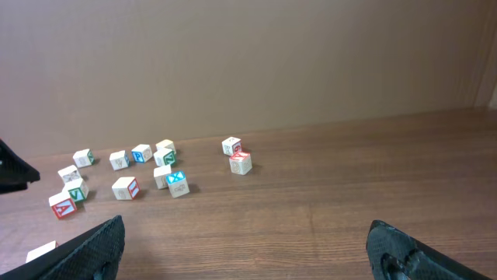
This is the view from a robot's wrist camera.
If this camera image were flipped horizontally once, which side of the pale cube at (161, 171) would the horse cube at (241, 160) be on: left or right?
left
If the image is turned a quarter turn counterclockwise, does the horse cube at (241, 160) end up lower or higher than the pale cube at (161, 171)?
higher
